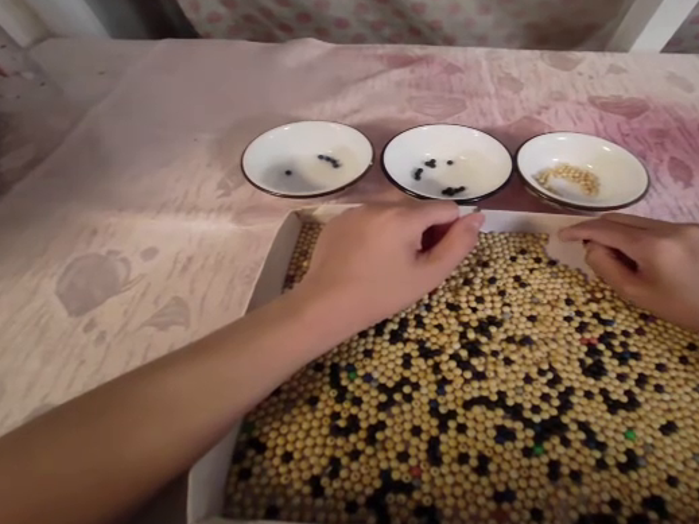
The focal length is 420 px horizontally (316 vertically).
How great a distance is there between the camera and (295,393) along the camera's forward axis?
1.001 feet

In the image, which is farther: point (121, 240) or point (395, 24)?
point (395, 24)

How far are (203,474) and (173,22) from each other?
28.06 inches

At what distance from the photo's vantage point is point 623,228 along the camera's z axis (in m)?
0.26

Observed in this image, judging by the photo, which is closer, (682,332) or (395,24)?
(682,332)

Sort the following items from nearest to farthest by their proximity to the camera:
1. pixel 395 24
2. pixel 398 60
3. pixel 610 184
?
1. pixel 610 184
2. pixel 398 60
3. pixel 395 24

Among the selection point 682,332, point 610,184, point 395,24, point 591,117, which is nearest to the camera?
point 682,332

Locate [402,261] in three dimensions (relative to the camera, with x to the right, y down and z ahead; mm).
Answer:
(30, -1, 240)

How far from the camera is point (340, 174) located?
385mm

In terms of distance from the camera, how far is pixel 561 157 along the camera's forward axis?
0.36 m

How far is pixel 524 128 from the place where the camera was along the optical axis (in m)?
0.40

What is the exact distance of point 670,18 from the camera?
1.324ft

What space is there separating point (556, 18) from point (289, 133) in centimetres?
54.4

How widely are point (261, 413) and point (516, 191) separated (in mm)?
284

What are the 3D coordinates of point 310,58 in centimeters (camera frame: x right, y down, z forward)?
(-5.3, -33.8, 47.7)

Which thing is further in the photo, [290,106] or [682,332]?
[290,106]

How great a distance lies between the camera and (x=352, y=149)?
36.9 centimetres

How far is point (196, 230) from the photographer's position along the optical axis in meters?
0.37

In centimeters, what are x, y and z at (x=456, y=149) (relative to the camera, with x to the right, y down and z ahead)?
(10.0, -13.7, 36.5)

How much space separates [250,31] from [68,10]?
247mm

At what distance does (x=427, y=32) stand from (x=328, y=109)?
0.31 metres

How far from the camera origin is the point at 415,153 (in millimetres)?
365

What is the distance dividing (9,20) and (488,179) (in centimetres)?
66.2
